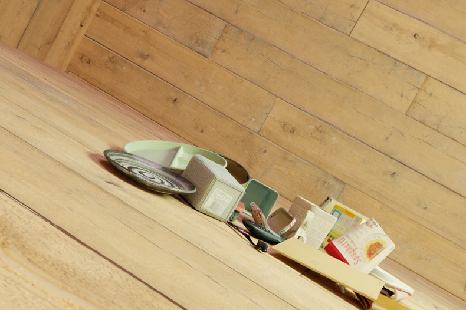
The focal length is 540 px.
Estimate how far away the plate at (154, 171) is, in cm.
98.9
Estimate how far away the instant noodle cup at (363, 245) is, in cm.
116.9
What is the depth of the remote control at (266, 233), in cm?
112.4
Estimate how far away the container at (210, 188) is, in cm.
107.1
